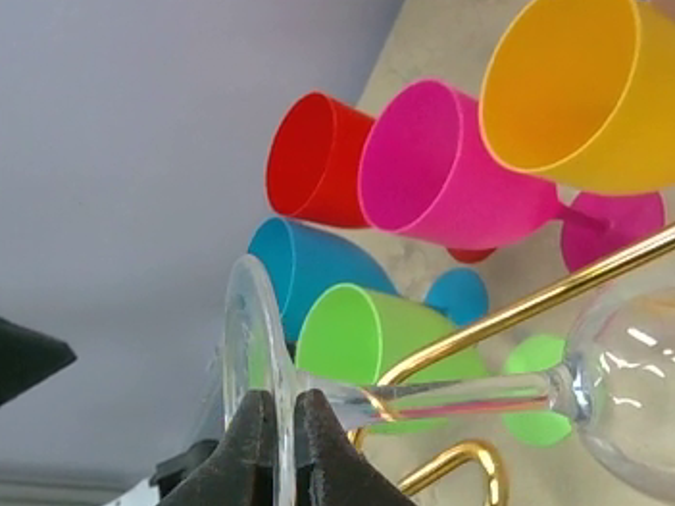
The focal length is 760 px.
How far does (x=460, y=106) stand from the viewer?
0.376 m

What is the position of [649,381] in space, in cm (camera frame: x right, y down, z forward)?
(6.9, 2.9, 17.1)

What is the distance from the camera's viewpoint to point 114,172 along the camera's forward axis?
0.759 meters

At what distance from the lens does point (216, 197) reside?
2.679ft

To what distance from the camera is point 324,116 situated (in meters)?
0.518

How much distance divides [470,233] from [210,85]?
433mm

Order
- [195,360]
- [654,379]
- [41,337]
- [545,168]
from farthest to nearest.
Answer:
[195,360] > [41,337] > [545,168] > [654,379]

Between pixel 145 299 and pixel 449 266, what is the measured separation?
15.16 inches

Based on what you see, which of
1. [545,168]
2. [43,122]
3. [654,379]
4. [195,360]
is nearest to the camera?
[654,379]

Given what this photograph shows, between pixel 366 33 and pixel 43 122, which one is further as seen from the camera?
pixel 366 33

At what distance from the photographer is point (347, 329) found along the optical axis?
454mm

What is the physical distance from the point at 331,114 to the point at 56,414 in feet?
1.840

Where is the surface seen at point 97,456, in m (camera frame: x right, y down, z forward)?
(-0.304, 0.257, 0.920)

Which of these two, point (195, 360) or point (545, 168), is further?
point (195, 360)

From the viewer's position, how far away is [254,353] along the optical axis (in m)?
0.153

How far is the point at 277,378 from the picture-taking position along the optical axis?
139 mm

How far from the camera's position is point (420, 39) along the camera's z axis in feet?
2.355

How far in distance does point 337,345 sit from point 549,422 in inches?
5.95

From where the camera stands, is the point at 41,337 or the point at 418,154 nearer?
the point at 41,337

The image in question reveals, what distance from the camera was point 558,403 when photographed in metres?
0.181

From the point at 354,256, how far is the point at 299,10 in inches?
13.72

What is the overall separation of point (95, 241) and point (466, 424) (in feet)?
1.450

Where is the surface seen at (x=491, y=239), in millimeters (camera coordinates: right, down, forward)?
(82, -7, 414)
